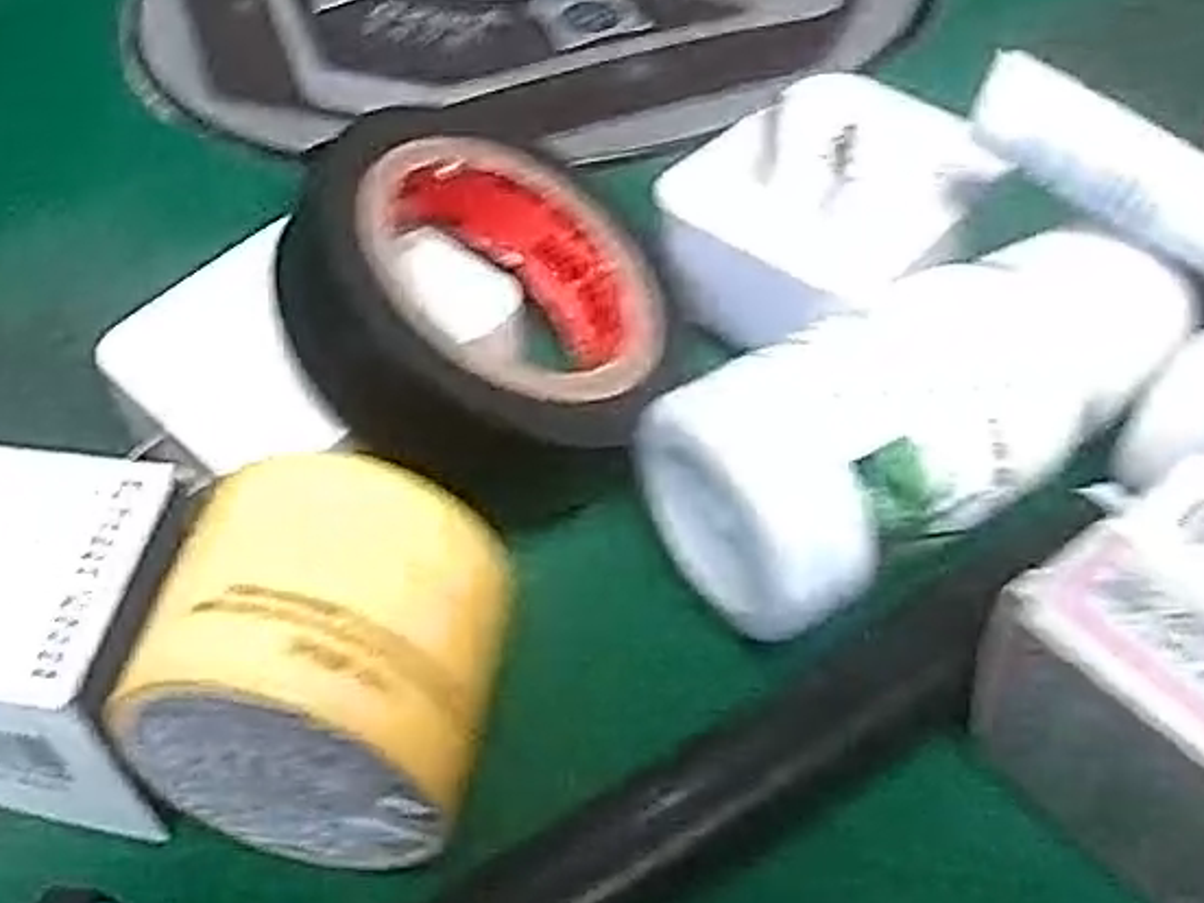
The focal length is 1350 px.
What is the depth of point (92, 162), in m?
0.222
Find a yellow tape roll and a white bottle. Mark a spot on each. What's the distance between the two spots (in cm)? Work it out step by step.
Yellow tape roll: pixel (304, 690), depth ≈ 11.4 cm
White bottle: pixel (910, 413), depth ≈ 14.6 cm
Offset across the image ≈ 6.3 cm
Depth offset = 14.6 - 11.4 = 3.2 cm
Straight-line distance = √(offset across the image² + depth offset²) = √(6.3² + 3.2²) = 7.1 cm
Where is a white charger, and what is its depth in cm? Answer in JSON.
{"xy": [836, 186], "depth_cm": 18.1}
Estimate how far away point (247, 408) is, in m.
0.153
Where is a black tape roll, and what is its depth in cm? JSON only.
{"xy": [509, 432], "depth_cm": 14.6}
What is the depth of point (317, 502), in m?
0.127
